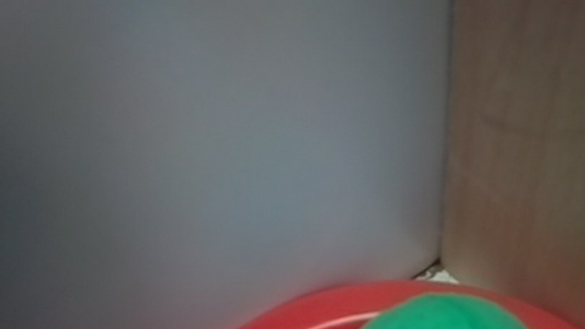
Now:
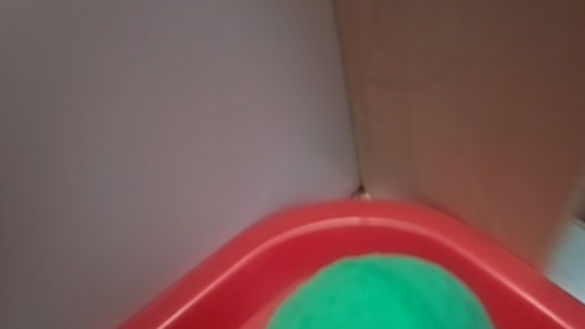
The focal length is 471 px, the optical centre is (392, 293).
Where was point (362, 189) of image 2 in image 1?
[439, 263]
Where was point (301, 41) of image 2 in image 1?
[395, 54]
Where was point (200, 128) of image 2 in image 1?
[233, 159]
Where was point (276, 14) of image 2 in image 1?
[366, 8]
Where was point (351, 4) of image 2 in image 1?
[478, 6]
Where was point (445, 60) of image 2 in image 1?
out of view
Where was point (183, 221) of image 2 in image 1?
[192, 288]
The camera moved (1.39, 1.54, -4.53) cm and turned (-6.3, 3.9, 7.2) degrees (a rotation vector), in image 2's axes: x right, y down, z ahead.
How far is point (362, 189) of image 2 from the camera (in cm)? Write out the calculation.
In image 1: (439, 263)
Lens distortion: small
With the camera's turn undone = (439, 263) rotated by (6.3, -3.9, -7.2) degrees = (400, 207)
Parallax in x = 400 - 362 = 38 px
Pixels from centre = 400 - 392 = 8 px
Depth = (focal length * move right - pixels from centre * move ahead) / parallax = (471 * 1.39 - 8 * (-4.53)) / 38 = (654.69 - (-36.24)) / 38 = 690.93 / 38 = 18.2 cm
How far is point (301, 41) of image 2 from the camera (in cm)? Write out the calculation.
In image 1: (395, 54)
Lens distortion: too large to triangulate
Estimated depth ~ 13.0 cm
